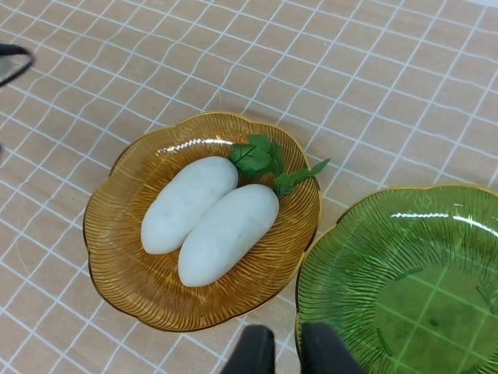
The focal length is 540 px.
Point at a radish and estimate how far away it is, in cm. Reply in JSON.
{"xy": [204, 181], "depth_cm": 52.0}
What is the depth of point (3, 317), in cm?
56.1
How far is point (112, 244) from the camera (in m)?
0.547
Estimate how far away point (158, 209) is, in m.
0.517
